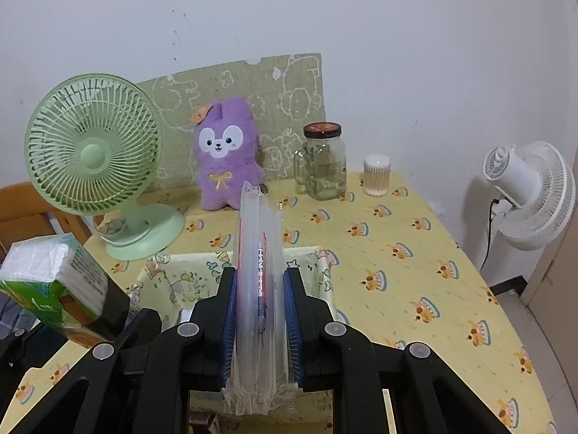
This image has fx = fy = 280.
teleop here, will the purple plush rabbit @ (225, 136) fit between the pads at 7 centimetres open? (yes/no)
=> no
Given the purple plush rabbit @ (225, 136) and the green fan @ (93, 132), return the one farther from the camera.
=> the purple plush rabbit
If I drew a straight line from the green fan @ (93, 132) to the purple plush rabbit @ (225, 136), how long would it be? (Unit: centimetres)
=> 25.8 centimetres
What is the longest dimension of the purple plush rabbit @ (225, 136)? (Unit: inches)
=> 8.8 inches
